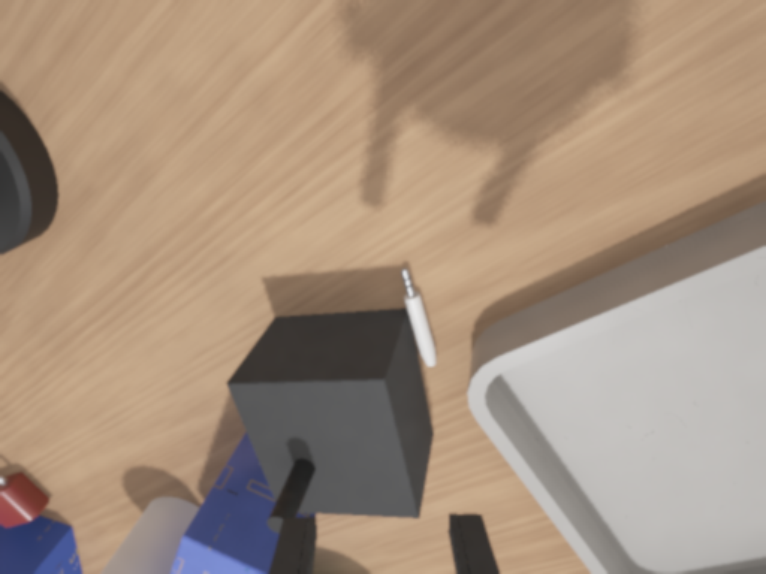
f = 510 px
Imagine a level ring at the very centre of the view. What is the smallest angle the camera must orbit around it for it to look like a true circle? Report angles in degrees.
31
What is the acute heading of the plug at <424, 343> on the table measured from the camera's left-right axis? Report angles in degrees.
74
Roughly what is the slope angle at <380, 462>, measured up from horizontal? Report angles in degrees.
0
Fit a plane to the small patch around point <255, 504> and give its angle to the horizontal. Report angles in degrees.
90
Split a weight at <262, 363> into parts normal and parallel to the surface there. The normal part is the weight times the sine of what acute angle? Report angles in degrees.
0
